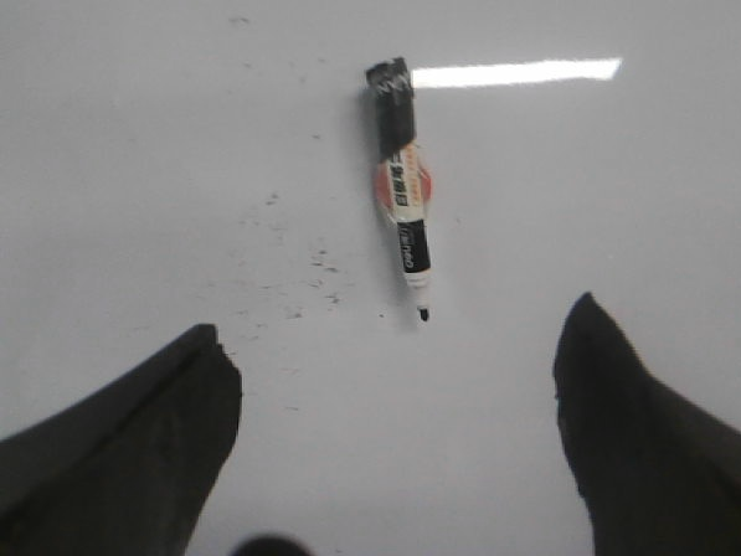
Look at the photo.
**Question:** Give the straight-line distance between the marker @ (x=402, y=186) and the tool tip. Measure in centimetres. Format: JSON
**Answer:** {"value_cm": 19.6}

